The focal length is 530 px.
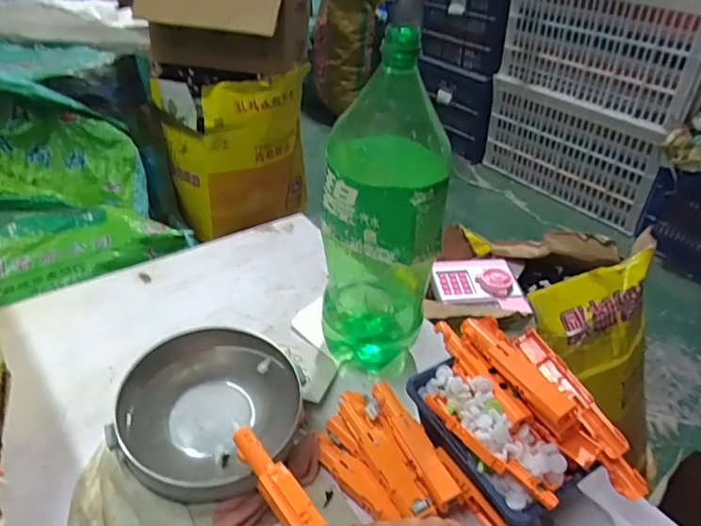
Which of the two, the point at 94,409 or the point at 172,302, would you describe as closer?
the point at 94,409

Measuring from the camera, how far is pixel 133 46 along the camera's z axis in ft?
3.687

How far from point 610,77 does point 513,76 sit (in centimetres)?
36.2

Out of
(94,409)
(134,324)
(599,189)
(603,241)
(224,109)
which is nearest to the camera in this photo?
(94,409)

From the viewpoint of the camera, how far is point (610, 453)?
0.416 m

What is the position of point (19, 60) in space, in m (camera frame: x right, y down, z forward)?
(-0.607, -0.370, 0.967)

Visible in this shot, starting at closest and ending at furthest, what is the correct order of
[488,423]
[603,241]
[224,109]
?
[488,423] → [603,241] → [224,109]

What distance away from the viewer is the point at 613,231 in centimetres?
181.3

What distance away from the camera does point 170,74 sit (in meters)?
1.073

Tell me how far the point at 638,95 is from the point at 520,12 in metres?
0.484

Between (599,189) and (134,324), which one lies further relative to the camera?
(599,189)

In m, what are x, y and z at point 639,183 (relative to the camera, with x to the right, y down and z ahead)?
(0.904, -0.249, 1.651)

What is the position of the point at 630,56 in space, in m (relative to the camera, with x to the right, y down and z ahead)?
(0.810, -0.598, 1.525)

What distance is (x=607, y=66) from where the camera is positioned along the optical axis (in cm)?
160.2

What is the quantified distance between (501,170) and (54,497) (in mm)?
1970

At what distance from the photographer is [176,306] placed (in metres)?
0.606

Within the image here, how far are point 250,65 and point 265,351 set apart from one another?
0.725 meters

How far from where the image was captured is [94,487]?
414 millimetres

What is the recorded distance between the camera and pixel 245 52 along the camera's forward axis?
100.8cm

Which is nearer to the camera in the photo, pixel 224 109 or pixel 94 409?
pixel 94 409

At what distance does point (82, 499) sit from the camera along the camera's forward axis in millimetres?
409

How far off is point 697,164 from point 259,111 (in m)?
1.146

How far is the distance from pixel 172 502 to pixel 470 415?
0.237 meters
